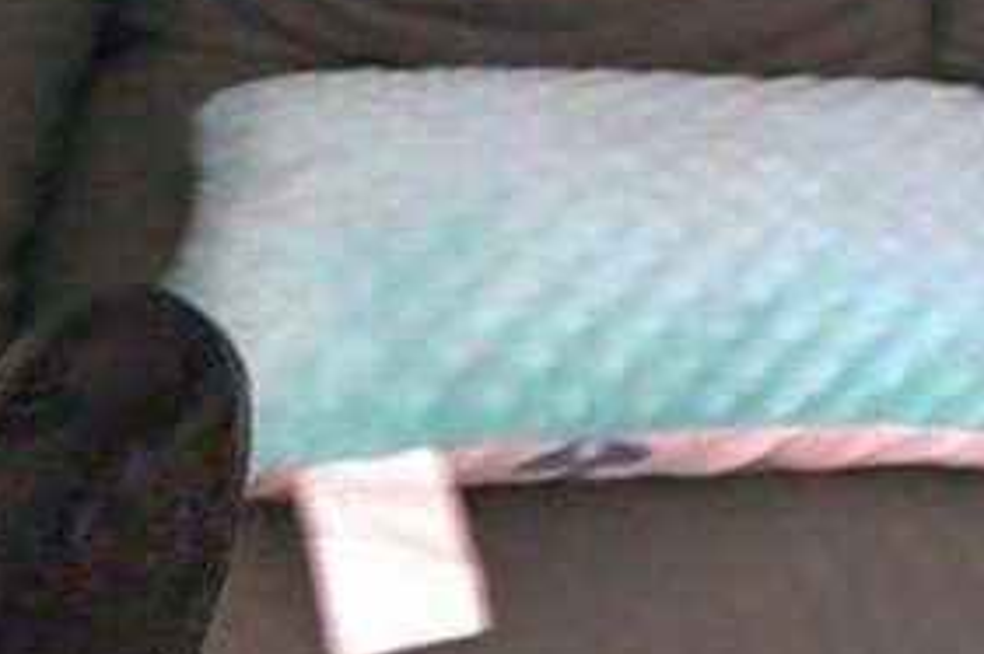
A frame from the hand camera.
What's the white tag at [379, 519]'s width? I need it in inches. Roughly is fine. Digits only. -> 2
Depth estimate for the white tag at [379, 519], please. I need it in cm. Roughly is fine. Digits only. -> 47
